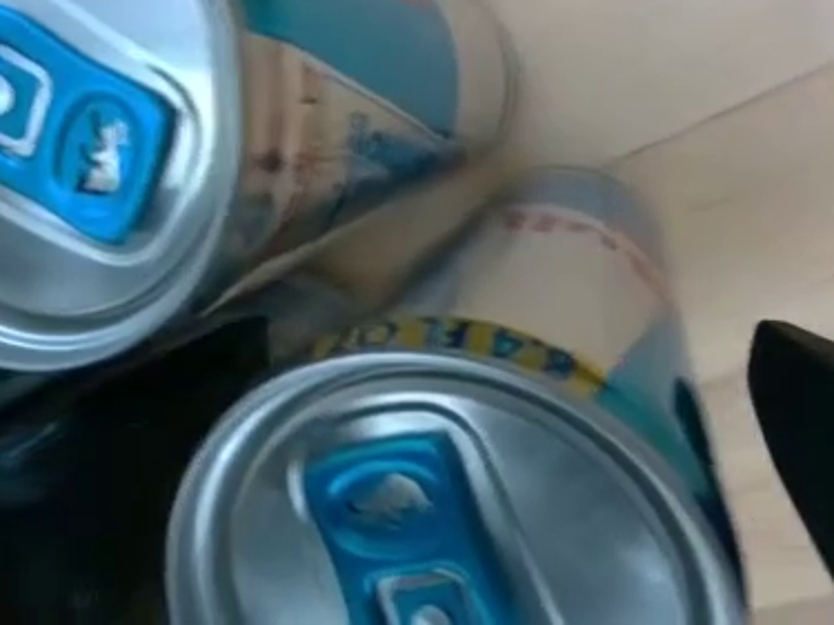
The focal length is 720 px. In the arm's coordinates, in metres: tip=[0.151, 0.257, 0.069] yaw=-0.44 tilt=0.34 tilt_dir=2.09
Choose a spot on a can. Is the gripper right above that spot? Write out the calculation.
Can: at (116, 76)
Spot straight below the gripper: (488, 357)
Gap right in the image: about -0.019 m
Gap up in the image: about 0.040 m
Image right, in the arm's axes = (cos(yaw), sin(yaw)) = (cos(-0.44), sin(-0.44)) = (0.905, -0.426)
Image up, in the arm's axes = (-sin(yaw), cos(yaw)) = (0.426, 0.905)
Move = gap right * image right + gap up * image up = -0.019 * (0.905, -0.426) + 0.040 * (0.426, 0.905) = (0.000, 0.044) m
Goal = tip + move = (0.151, 0.257) + (0.000, 0.044) = (0.151, 0.301) m
Distance to move = sqrt(0.000^2 + 0.044^2) = 0.044 m
Lined up (within 0.02 m)? 0.044 >= 0.02, so no
